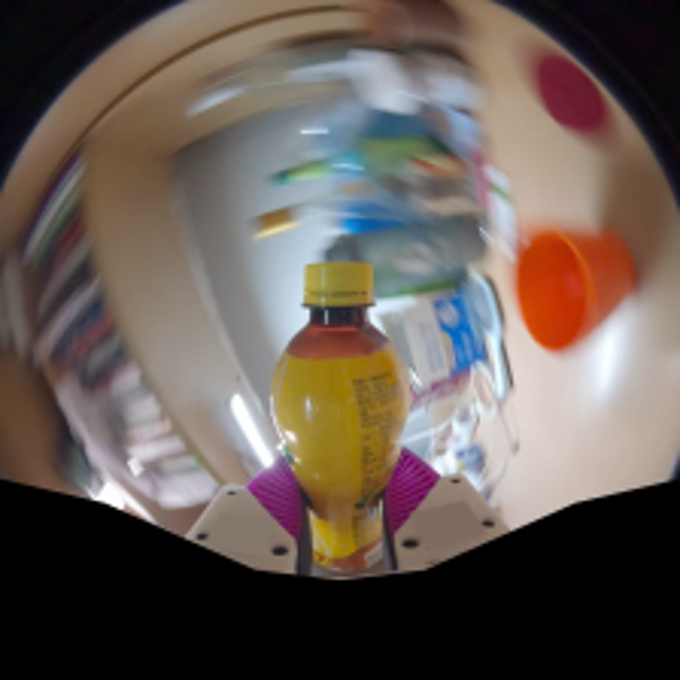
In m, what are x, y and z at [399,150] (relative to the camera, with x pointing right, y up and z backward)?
(0.072, 0.237, -0.265)

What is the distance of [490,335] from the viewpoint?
34.7 cm

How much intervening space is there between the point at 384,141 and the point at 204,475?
59.4 centimetres

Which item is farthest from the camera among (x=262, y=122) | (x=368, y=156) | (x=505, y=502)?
(x=262, y=122)

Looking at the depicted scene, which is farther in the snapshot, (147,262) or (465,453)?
(465,453)

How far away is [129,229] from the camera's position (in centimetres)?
25.1

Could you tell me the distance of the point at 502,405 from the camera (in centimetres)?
36.8

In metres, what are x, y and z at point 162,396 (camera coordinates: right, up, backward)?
(-0.227, -0.073, -0.274)

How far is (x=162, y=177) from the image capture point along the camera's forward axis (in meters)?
0.347

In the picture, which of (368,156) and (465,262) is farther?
(465,262)

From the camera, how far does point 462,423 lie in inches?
19.54

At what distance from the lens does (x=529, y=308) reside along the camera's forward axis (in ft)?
0.477

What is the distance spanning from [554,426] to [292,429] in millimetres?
318

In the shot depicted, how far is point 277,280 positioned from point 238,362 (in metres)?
0.235

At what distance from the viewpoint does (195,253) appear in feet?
1.705

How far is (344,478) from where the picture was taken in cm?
8.7

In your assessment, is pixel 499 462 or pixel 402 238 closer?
pixel 402 238

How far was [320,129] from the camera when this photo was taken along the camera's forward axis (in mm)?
286

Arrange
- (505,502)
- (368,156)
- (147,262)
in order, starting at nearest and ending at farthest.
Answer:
(368,156)
(147,262)
(505,502)

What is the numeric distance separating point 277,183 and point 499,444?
1.810ft

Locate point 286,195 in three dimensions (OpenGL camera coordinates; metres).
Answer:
(-0.118, 0.306, -0.502)

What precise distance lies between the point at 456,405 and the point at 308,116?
0.721 metres

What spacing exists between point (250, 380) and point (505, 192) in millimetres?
673
